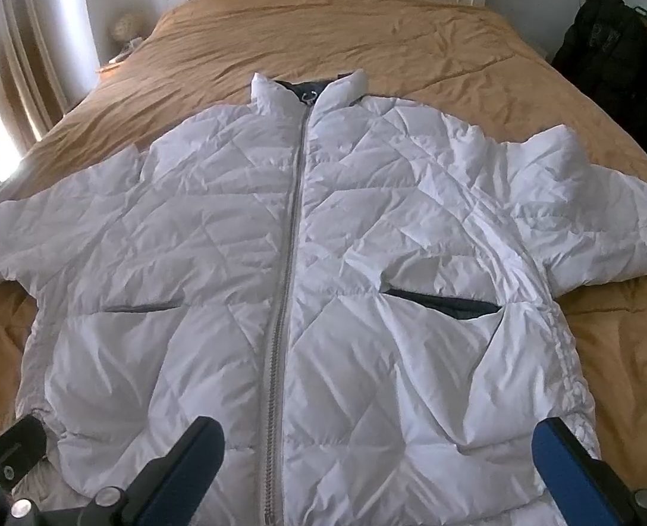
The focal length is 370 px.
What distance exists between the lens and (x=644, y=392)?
10.11 inches

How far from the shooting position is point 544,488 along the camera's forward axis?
203mm

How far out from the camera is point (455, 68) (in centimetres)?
78.3

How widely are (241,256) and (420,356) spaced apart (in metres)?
0.213

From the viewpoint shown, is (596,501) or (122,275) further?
(122,275)

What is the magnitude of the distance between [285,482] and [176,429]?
103 mm

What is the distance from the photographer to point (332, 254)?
0.379 meters

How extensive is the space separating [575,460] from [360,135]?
521 mm

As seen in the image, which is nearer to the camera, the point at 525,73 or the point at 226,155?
the point at 226,155

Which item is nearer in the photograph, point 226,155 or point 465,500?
point 465,500

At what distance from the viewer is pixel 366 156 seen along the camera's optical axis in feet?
1.624

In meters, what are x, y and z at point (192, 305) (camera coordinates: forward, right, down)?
(0.336, -0.126, 0.037)

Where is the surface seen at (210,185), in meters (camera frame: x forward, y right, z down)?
(0.466, -0.151, -0.105)

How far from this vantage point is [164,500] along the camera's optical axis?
2.66 inches

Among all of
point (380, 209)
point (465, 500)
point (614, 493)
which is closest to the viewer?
point (614, 493)

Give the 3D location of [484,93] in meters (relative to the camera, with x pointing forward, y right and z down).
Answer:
(0.679, 0.327, -0.381)

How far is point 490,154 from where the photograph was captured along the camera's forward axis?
0.475 meters

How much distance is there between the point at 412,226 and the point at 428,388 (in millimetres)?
197

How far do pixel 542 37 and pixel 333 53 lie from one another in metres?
1.363

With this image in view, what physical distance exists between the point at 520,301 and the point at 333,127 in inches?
14.82

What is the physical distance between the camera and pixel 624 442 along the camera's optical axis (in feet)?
0.748

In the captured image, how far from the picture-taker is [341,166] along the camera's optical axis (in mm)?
488

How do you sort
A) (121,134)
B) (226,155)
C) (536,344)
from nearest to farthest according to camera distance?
(536,344) < (226,155) < (121,134)
